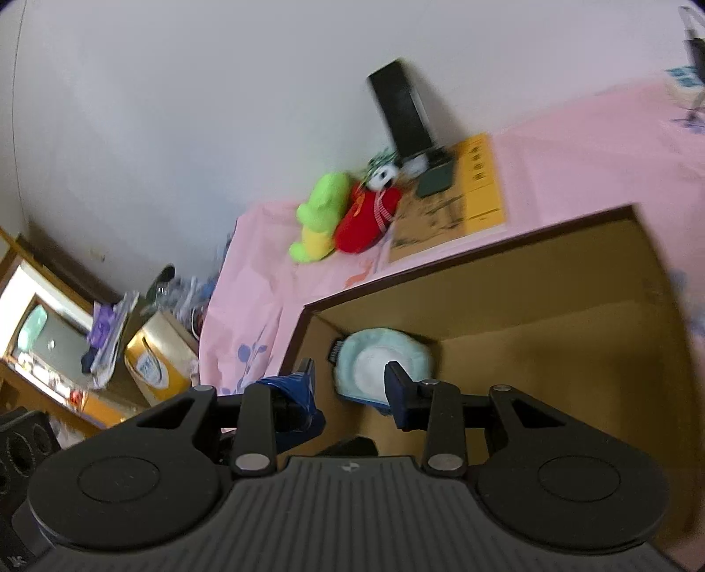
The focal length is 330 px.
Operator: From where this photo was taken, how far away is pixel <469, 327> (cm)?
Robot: 30.0 centimetres
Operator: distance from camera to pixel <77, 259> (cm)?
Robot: 134.5 centimetres
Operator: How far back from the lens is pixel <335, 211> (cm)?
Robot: 58.3 centimetres
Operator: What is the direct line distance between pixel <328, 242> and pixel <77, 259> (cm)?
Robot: 167.1 centimetres
